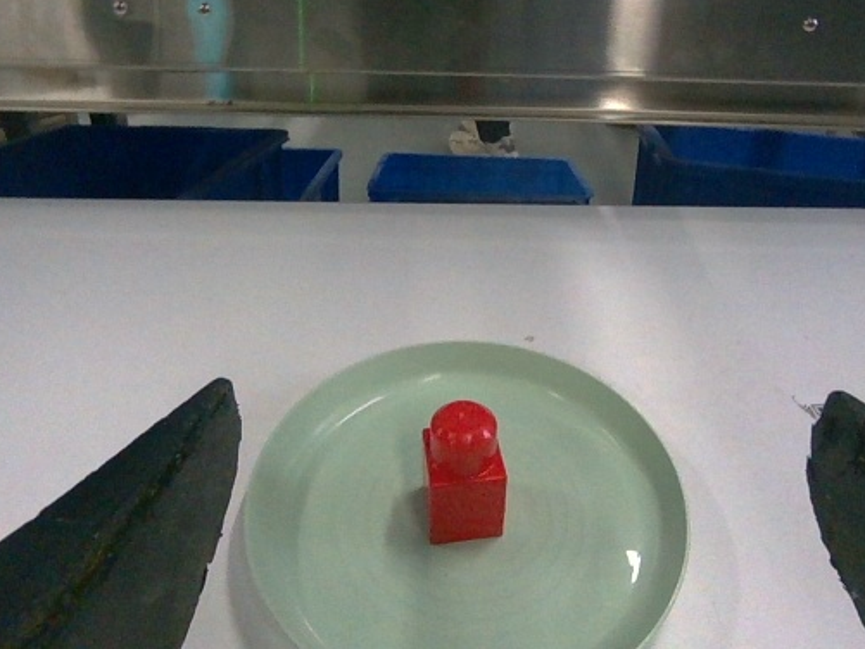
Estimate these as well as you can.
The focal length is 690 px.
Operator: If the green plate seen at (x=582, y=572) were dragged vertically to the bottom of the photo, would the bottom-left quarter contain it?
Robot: no
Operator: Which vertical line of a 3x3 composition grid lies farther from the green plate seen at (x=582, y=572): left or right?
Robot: left
